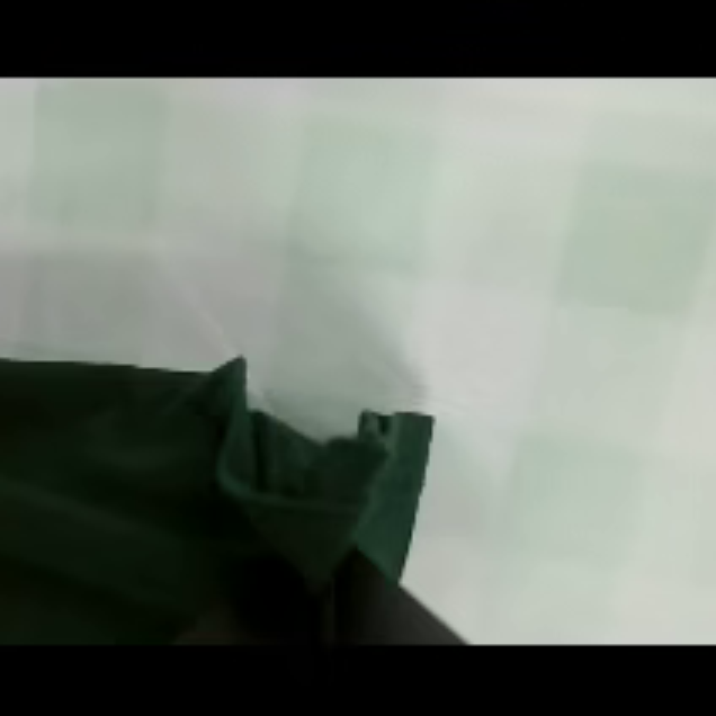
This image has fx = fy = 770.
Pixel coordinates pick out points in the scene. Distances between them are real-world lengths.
How far is the point at [72, 562] located from the point at [531, 103]? -> ~202 millimetres
Give the 3D distance separating the point at [167, 484] and the point at [282, 278]. -> ~76 millimetres
Between the point at [501, 339] and the point at [86, 268], what's the distance? -> ~131 millimetres
Let me know the depth of the point at [531, 103]. -> ~229 millimetres
